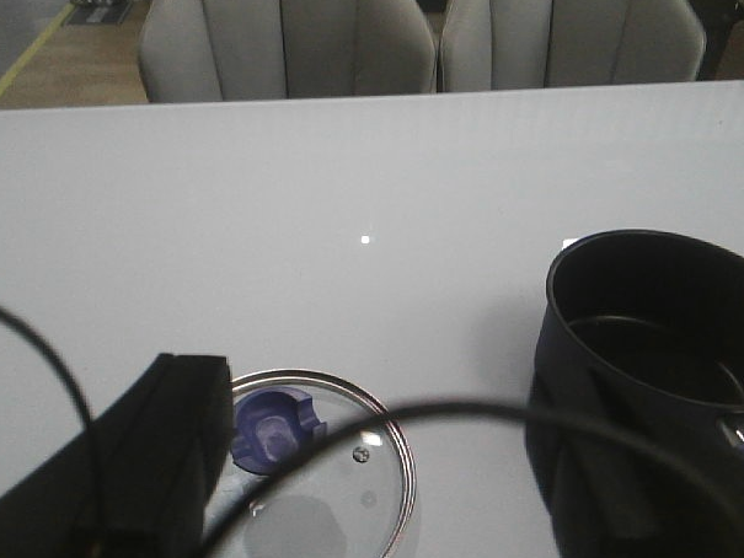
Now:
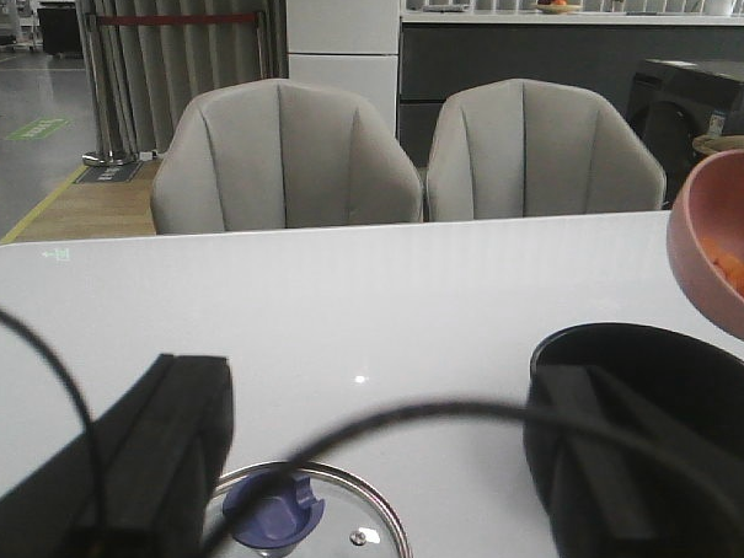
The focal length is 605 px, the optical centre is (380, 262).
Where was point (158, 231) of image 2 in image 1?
[147, 92]
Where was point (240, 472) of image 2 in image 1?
[242, 380]
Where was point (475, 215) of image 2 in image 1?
[492, 77]
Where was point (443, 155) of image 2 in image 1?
[461, 10]
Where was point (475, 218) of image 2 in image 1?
[493, 82]
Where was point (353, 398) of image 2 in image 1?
[357, 299]
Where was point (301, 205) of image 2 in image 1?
[303, 64]
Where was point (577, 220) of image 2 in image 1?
[605, 92]
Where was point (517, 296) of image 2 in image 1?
[534, 184]
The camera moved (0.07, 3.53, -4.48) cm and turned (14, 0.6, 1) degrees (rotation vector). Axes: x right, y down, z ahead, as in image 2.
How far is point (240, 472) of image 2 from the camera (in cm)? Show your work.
Match in image 1: (242, 380)
Lens distortion: small
Without the rotation = (242, 380) rotated by (-14, -0.6, -1) degrees = (227, 548)
Disparity in y = 548 - 472 = 76 px
Pixels from centre = 548 - 262 = 286 px
Depth = (focal length · move down - pixels from centre · move ahead) / disparity = (605 · 3.53 - 286 · (-4.48)) / 76 = (2135.65 - (-1281.28)) / 76 = 3416.93 / 76 = 45.0 cm
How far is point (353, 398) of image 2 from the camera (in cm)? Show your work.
Match in image 1: (357, 299)
Lens distortion: small
Without the rotation = (357, 299) rotated by (-14, -0.6, -1) degrees = (351, 453)
Disparity in y = 453 - 398 = 55 px
Pixels from centre = 453 - 262 = 191 px
Depth = (focal length · move down - pixels from centre · move ahead) / disparity = (605 · 3.53 - 191 · (-4.48)) / 55 = (2135.65 - (-855.68)) / 55 = 2991.33 / 55 = 54.4 cm
